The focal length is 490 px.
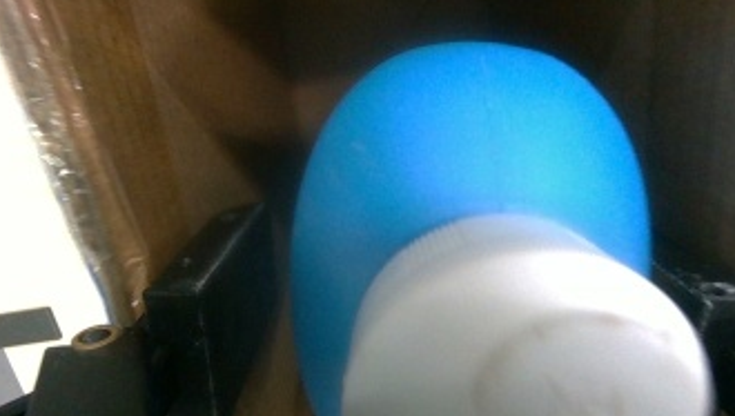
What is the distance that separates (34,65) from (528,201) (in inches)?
2.61

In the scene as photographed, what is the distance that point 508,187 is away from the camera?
2.86 inches

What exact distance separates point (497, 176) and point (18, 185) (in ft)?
0.90

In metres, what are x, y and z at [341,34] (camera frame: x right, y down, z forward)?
(-0.012, -0.078, 0.220)

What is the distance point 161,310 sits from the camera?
6.9 centimetres

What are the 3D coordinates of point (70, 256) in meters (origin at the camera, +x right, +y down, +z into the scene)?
(-0.163, 0.027, 0.265)

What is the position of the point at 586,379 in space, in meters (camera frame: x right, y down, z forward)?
(0.023, 0.018, 0.050)

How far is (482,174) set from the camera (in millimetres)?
73

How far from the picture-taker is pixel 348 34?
0.22m

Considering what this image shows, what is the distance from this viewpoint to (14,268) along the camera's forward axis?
0.883ft

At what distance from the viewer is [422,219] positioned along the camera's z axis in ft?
0.24

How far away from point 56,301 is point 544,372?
298 millimetres

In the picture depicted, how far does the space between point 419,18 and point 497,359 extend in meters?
0.20

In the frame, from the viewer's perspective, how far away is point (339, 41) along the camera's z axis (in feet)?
0.72

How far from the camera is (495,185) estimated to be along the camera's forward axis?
72 mm

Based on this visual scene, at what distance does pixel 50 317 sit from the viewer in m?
0.28
